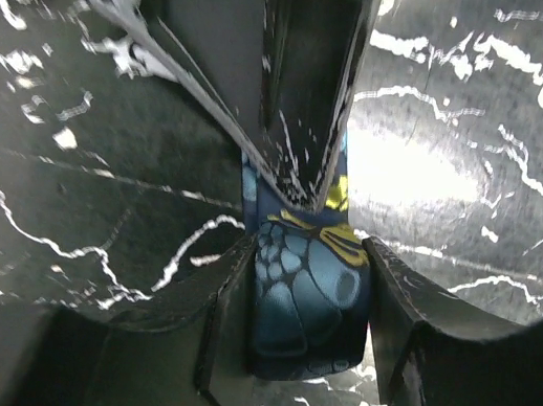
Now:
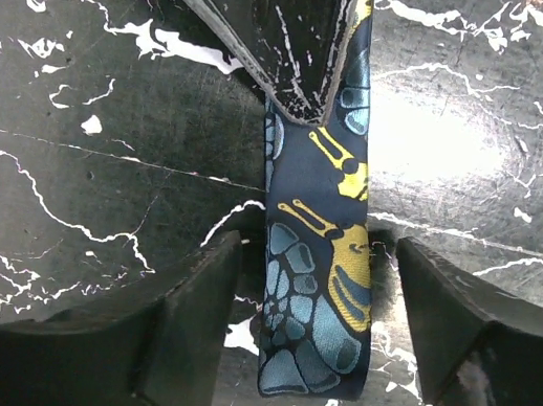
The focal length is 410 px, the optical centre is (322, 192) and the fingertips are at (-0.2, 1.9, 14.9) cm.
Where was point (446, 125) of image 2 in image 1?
[415, 146]
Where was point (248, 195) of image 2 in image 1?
[222, 211]
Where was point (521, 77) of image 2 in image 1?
[485, 104]
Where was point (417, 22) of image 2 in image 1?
[388, 50]
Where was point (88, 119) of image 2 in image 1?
[62, 133]
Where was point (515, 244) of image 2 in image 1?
[482, 262]
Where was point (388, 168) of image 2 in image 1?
[359, 187]
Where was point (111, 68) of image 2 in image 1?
[89, 84]
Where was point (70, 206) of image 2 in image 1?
[39, 220]
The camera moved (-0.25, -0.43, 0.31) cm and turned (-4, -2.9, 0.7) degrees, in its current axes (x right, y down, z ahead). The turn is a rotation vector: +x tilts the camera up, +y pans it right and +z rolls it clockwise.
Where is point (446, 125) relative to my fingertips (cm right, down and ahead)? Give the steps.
Match in image 1: (415, 146)
Lens distortion: small
Without the rotation = (415, 146) rotated by (4, 2.9, -0.7) degrees = (437, 115)
Disparity in y = 115 - 125 = -10 px
Pixels from centre = 115 - 192 = -77 px
Depth = (focal length * move down - pixels from centre * move ahead) / disparity = (410 * (-0.43) - (-77) * 0.31) / (-10) = (-176.3 - (-23.87)) / (-10) = -152.43 / (-10) = 15.2 cm
Right of the camera = (x - centre x) * depth / focal length = (446 - 322) * 15.2 / 410 = 4.6 cm
Down from the camera = (y - centre y) * depth / focal length = (125 - 192) * 15.2 / 410 = -2.5 cm
Offset = (right, down, depth) - fingertips = (4.6, -2.5, 15.2) - (-0.2, 1.9, 14.9) = (4.8, -4.4, 0.3) cm
Between the fingers? no
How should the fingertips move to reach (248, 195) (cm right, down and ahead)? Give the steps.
Match in image 1: (222, 211)
Lens distortion: small
Without the rotation = (222, 211) rotated by (4, 2.9, -0.7) degrees = (244, 183)
Disparity in y = 183 - 195 = -12 px
Pixels from centre = 183 - 192 = -9 px
Depth = (focal length * move down - pixels from centre * move ahead) / disparity = (410 * (-0.43) - (-9) * 0.31) / (-12) = (-176.3 - (-2.79)) / (-12) = -173.51 / (-12) = 14.5 cm
Right of the camera = (x - centre x) * depth / focal length = (248 - 322) * 14.5 / 410 = -2.6 cm
Down from the camera = (y - centre y) * depth / focal length = (195 - 192) * 14.5 / 410 = 0.1 cm
Offset = (right, down, depth) - fingertips = (-2.6, 0.1, 14.5) - (-0.2, 1.9, 14.9) = (-2.4, -1.8, -0.4) cm
Between the fingers? maybe
